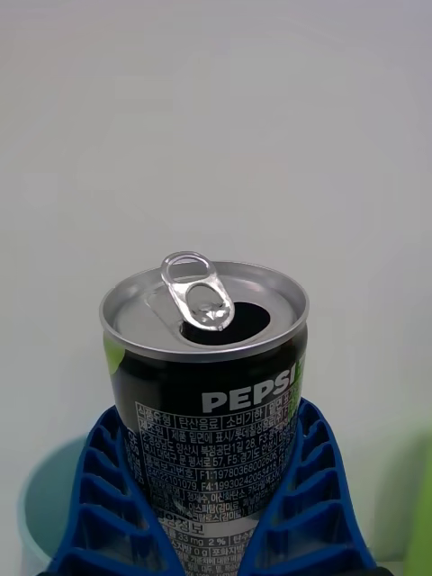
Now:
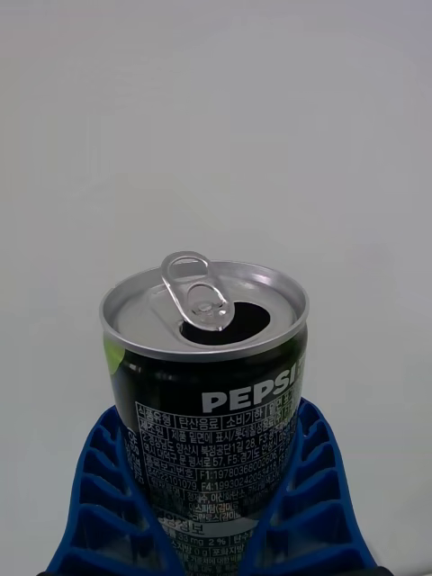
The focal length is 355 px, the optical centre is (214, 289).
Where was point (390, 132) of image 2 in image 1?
[290, 259]
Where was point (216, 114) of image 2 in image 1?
[204, 226]
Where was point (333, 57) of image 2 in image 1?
[268, 216]
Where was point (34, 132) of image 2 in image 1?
[105, 206]
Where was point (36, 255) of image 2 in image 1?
[79, 271]
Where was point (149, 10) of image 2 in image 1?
[185, 170]
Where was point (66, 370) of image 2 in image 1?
[68, 348]
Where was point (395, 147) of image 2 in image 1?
[291, 267]
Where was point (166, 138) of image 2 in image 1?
[175, 229]
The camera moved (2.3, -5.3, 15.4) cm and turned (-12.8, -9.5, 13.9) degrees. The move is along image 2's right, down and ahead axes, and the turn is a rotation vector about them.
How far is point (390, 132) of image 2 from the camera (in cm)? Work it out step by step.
Same point in image 1: (290, 259)
Lens distortion: small
Without the rotation = (290, 259) rotated by (12.8, 9.5, -13.9) degrees = (339, 146)
Disparity in x = 339 - 390 = -51 px
Pixels from centre = 339 - 214 = 125 px
Depth = (focal length * move right - pixels from centre * move ahead) / disparity = (355 * 2.3 - 125 * 15.4) / (-51) = (816.5 - 1925) / (-51) = -1108.5 / (-51) = 21.7 cm
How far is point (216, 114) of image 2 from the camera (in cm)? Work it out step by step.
Same point in image 1: (204, 226)
Lens distortion: small
Without the rotation = (204, 226) rotated by (12.8, 9.5, -13.9) degrees = (238, 137)
Disparity in y = 137 - 114 = 23 px
Pixels from centre = 137 - 289 = -152 px
Depth = (focal length * move down - pixels from centre * move ahead) / disparity = (355 * (-5.3) - (-152) * 15.4) / 23 = (-1881.5 - (-2340.8)) / 23 = 459.3 / 23 = 20.0 cm
